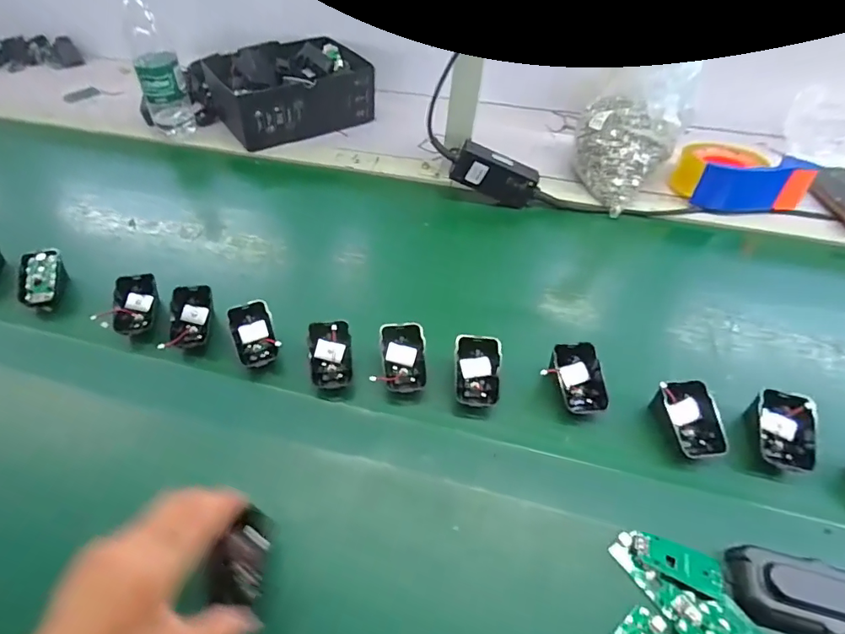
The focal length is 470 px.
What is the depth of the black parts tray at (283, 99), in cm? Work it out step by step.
Edges: (214, 109), (375, 71)
True size: about 28.4 cm
Apparent size = sqrt((375 - 214)^2 + (109 - 71)^2) = 165 px
Depth = focal length * true size / apparent size = 470 * 28.4 / 165 = 80.9 cm
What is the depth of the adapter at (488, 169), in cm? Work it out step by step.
Edges: (455, 160), (534, 196)
True size: about 12.0 cm
Apparent size = sqrt((534 - 455)^2 + (196 - 160)^2) = 87 px
Depth = focal length * true size / apparent size = 470 * 12.0 / 87 = 64.8 cm
